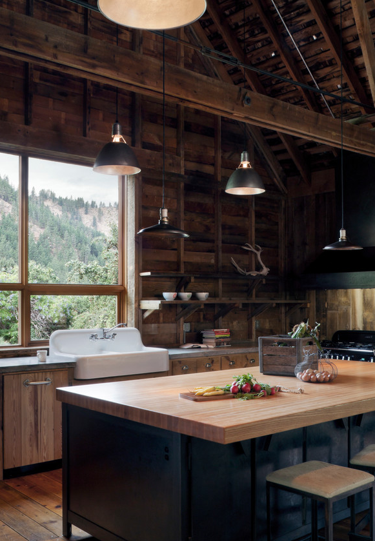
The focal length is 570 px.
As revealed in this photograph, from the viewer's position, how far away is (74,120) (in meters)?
5.35

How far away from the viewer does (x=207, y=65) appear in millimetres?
6500

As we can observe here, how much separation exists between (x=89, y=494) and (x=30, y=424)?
1482mm

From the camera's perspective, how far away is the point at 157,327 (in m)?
5.87

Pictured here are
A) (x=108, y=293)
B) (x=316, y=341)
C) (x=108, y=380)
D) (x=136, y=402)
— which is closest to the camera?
(x=136, y=402)

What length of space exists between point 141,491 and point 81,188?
3443 millimetres

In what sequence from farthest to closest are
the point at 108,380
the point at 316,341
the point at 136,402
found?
the point at 108,380, the point at 316,341, the point at 136,402

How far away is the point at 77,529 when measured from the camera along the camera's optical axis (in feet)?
11.0

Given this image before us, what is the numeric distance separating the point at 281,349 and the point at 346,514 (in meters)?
1.08

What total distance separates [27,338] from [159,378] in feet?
6.28

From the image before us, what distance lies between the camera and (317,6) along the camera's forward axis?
216 inches

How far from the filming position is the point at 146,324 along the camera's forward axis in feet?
19.0

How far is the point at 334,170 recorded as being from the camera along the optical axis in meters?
6.73

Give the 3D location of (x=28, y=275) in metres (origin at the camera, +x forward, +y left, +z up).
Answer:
(5.11, 1.43, -0.04)

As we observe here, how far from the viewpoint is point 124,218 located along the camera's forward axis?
577 centimetres

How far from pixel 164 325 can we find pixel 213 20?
3.33 m

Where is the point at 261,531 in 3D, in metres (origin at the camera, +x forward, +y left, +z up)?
(2.88, -0.37, -1.32)

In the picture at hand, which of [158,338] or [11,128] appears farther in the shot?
[158,338]

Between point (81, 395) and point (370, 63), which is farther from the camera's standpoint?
point (370, 63)

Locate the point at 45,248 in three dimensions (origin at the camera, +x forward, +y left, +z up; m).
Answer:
(5.24, 1.31, 0.20)

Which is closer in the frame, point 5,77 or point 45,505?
point 45,505

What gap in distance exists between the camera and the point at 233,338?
21.8 feet

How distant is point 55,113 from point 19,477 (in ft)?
10.3
